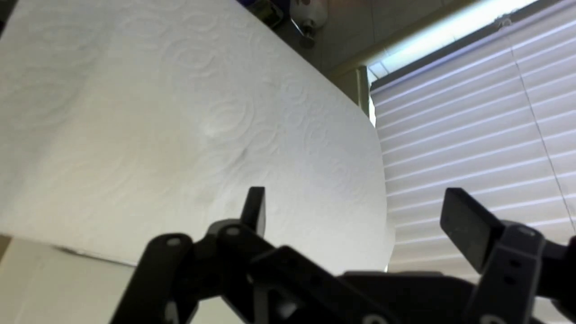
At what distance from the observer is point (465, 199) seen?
0.139 metres

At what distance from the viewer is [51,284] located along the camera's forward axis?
8.86 inches

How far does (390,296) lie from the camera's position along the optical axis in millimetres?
87

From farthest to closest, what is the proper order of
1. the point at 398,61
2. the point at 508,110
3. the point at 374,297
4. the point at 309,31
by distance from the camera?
the point at 309,31, the point at 398,61, the point at 508,110, the point at 374,297

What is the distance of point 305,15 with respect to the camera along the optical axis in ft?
1.996

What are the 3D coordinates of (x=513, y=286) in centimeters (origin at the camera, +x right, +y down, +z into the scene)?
(5.5, 3.1, 8.2)

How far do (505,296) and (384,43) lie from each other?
50.7 centimetres

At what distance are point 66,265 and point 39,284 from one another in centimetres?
1.8

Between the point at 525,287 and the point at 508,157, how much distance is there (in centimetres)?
31.6

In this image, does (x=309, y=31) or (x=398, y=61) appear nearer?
(x=398, y=61)

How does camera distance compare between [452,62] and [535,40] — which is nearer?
[535,40]

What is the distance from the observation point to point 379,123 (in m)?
0.477

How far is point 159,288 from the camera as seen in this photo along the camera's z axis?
8.7cm

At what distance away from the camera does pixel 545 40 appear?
1.204 ft

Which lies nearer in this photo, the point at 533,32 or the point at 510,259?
the point at 510,259

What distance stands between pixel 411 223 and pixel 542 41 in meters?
0.250

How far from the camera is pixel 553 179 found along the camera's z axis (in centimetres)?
31.4

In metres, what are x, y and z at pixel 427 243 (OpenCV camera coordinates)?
(0.151, 0.088, 0.363)

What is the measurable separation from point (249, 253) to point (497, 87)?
0.397 m

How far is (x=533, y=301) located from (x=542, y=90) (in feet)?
1.187

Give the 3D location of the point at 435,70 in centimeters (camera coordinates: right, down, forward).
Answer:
(19.6, -12.4, 44.4)

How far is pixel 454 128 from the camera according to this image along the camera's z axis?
39.8 cm

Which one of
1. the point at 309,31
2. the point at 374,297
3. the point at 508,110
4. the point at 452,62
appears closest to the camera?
the point at 374,297
